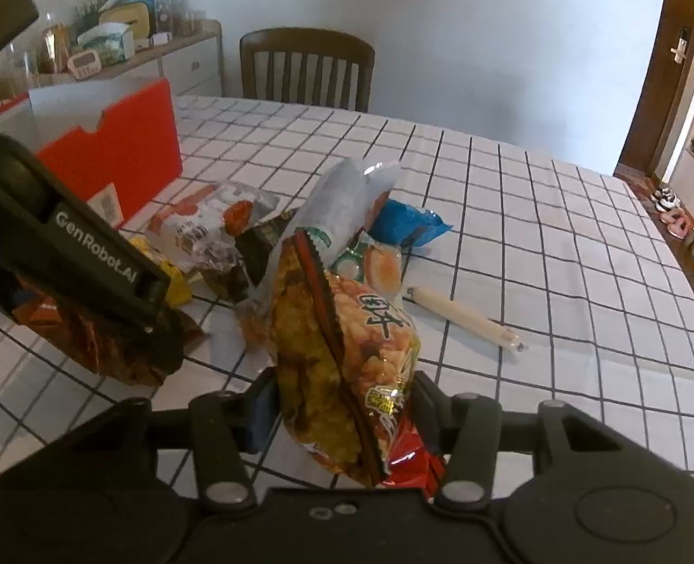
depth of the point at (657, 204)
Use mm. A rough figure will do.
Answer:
Depth: 1920 mm.
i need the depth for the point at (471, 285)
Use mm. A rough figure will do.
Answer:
Its depth is about 284 mm.
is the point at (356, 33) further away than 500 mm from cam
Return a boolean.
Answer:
True
